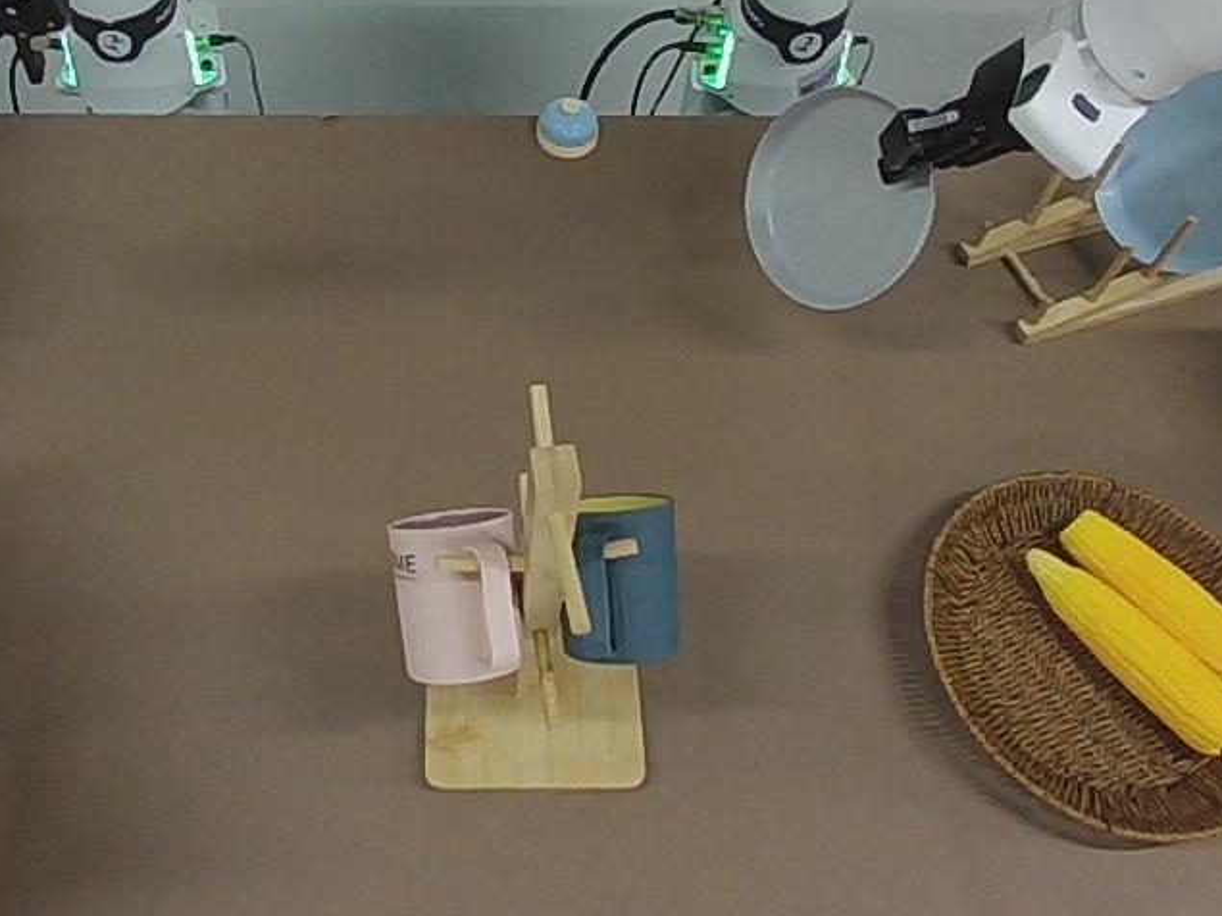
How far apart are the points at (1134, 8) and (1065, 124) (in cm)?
7.7
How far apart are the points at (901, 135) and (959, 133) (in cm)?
4.0
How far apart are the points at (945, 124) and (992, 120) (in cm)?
3.6
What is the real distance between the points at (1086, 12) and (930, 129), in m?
0.136
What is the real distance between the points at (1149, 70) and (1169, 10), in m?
0.044
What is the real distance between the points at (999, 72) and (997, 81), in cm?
0.7
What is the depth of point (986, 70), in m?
0.833
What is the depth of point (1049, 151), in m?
0.758
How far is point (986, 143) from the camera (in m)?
0.885
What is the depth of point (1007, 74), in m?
0.813
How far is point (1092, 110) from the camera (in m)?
0.757
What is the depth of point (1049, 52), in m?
0.764
